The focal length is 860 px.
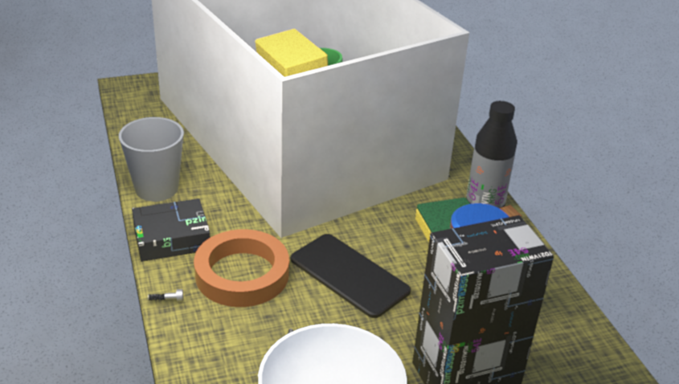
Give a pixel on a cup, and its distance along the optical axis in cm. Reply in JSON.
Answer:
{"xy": [156, 165], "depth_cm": 106.7}

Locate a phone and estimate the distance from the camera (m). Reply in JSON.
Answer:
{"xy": [351, 275], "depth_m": 1.000}

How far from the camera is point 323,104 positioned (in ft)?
3.221

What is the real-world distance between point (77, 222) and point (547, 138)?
1.325 m

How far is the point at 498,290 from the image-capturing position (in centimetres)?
78.3

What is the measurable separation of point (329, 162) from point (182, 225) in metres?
0.190

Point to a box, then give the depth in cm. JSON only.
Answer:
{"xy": [480, 303], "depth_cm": 78.5}

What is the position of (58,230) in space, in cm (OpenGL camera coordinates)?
(-67.4, -9.3, -206.7)

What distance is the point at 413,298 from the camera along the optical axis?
0.986 meters

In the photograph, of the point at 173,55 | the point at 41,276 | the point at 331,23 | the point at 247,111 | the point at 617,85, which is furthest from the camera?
the point at 617,85

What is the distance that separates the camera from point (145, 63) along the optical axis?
2751mm

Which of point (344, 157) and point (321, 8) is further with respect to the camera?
point (321, 8)

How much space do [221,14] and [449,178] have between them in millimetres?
424

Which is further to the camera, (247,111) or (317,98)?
(247,111)

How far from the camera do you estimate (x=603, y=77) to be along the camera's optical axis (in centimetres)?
281.6

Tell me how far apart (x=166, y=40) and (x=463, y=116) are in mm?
1494

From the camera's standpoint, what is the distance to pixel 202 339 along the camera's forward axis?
3.020 feet

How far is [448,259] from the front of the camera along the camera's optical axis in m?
0.772

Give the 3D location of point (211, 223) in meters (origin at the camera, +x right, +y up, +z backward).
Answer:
(-0.160, -0.040, -1.079)

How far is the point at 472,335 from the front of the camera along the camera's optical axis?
0.808 m
